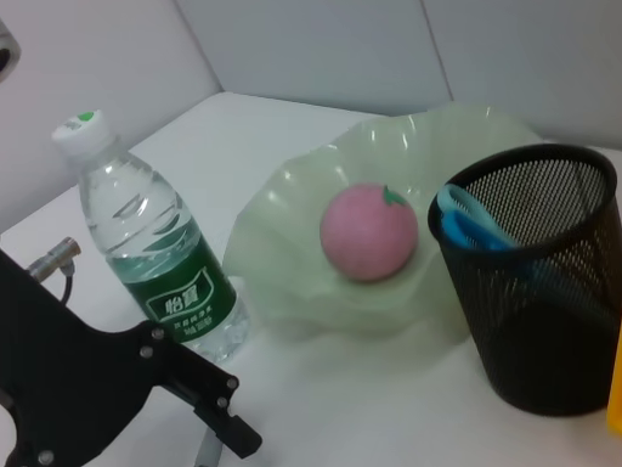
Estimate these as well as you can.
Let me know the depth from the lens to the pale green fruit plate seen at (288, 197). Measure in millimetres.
542 mm
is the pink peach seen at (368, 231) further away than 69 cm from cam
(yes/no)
no
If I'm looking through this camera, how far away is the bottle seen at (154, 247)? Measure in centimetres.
43.7 cm
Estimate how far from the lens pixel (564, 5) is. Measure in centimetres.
48.5 cm
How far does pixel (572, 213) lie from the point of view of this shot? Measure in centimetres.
36.1 cm
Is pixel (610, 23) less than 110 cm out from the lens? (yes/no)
yes
